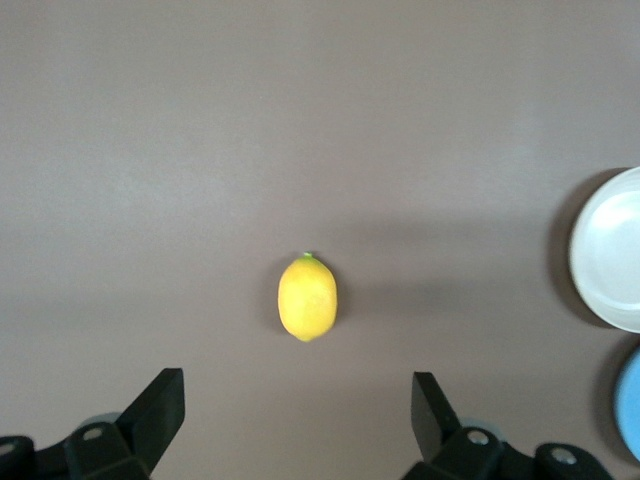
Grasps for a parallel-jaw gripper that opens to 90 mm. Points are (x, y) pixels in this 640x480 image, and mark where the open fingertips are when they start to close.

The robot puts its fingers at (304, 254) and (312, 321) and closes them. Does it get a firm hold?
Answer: No

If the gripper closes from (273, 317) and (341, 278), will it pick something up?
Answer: Yes

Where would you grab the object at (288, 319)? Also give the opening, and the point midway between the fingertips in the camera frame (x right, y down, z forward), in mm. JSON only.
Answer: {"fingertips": [[270, 296], [345, 295]], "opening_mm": 80, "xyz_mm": [-16, 56, 422]}

